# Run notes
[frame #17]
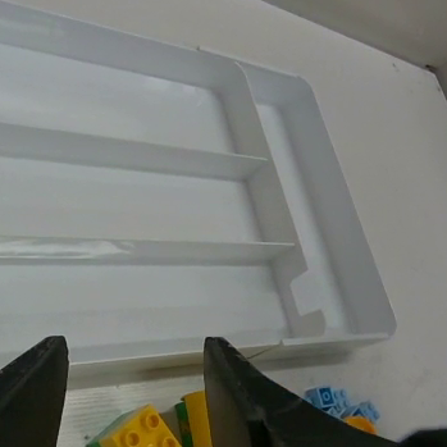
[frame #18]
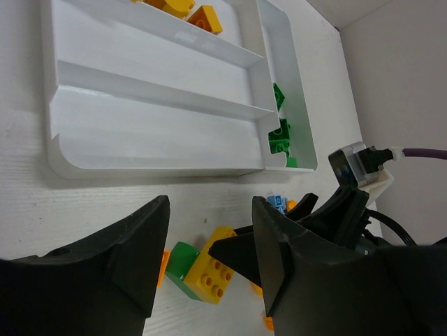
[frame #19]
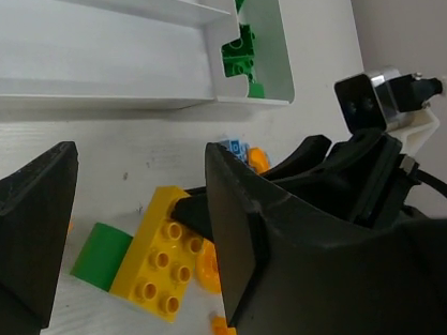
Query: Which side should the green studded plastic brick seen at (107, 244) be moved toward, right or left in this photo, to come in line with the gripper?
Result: Right
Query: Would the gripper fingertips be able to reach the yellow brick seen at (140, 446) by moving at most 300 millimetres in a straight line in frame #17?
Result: Yep
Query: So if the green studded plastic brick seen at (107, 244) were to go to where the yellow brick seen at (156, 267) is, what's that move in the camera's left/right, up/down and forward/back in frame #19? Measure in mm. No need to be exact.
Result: 27 millimetres right, 8 millimetres down, 13 millimetres back
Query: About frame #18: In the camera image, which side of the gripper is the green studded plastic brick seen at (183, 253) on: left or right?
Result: Left
